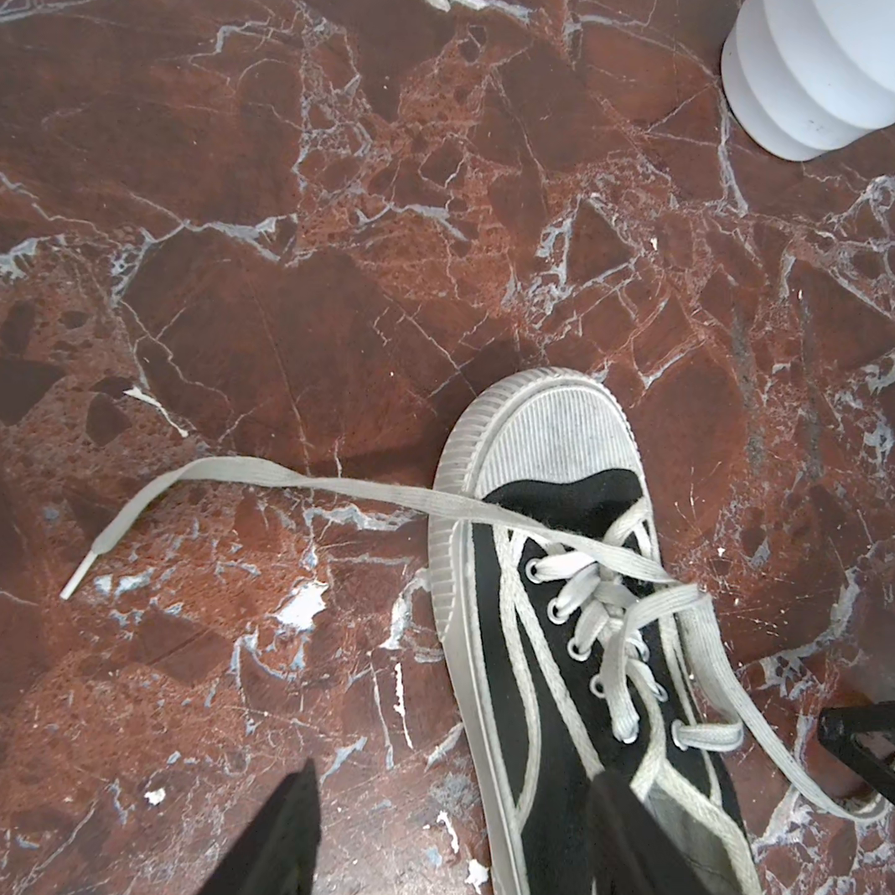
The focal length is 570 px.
<question>If only the gripper can be moved, which way, left or right, should it go in the camera image to line up with the shoe @ [582, 640]?</question>
<answer>Right.</answer>
<question>Is a right pan the correct fix for the shoe @ [582, 640] being off-centre?</question>
<answer>Yes.</answer>
<question>With y growing downward, would a filter keeping objects whose y is smaller than the y of the shoe @ [582, 640] keep the sole @ [492, 406]?</question>
<answer>Yes.</answer>
